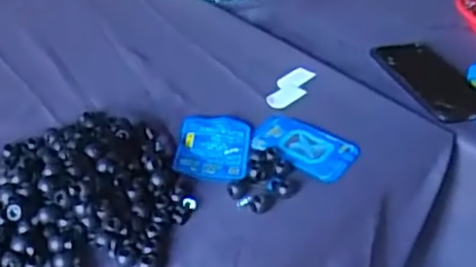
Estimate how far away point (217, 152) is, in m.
0.632
